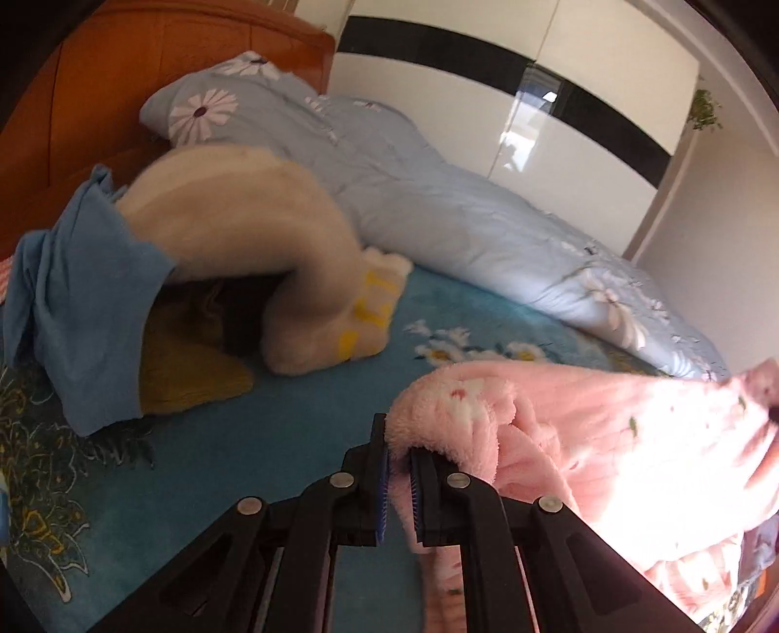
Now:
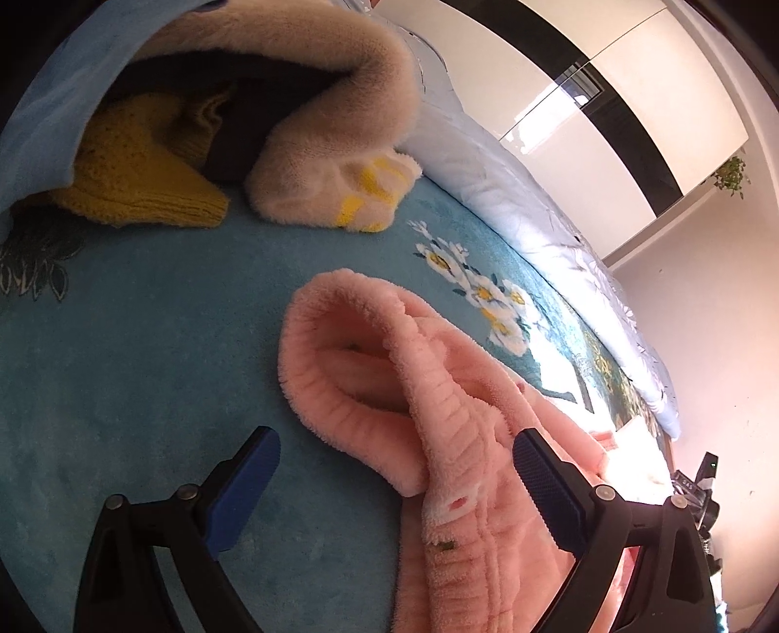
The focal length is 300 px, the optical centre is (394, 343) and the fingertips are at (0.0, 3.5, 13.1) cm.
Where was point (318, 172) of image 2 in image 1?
[310, 339]
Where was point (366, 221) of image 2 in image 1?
[363, 350]
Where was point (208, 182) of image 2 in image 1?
[231, 358]
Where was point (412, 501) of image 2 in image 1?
[427, 565]
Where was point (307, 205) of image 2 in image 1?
[311, 360]
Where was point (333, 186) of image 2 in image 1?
[326, 337]
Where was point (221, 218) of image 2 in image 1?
[250, 385]
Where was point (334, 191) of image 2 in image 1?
[329, 338]
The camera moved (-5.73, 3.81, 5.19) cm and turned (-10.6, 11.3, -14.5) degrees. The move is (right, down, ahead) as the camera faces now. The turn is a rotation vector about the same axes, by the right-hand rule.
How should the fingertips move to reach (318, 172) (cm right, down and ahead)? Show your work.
Same point in image 1: (310, 339)
Lens distortion: too large to triangulate
Estimated depth ~ 15.5 cm
Right of the camera ~ -4.6 cm
Down from the camera ~ -10.3 cm
Offset = (right, down, depth) - fingertips = (-4.6, -10.3, 15.5) - (0.0, 3.5, 13.1) = (-4.6, -13.8, 2.4) cm
Between the fingers? no
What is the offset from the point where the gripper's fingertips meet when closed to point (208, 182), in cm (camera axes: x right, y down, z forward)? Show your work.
Same point in image 1: (231, 358)
Lens distortion: too large to triangulate
Estimated depth ~ 15.0 cm
Right of the camera ~ -12.4 cm
Down from the camera ~ -10.7 cm
Offset = (right, down, depth) - fingertips = (-12.4, -10.7, 15.0) - (0.0, 3.5, 13.1) = (-12.4, -14.2, 1.9) cm
Between the fingers? no
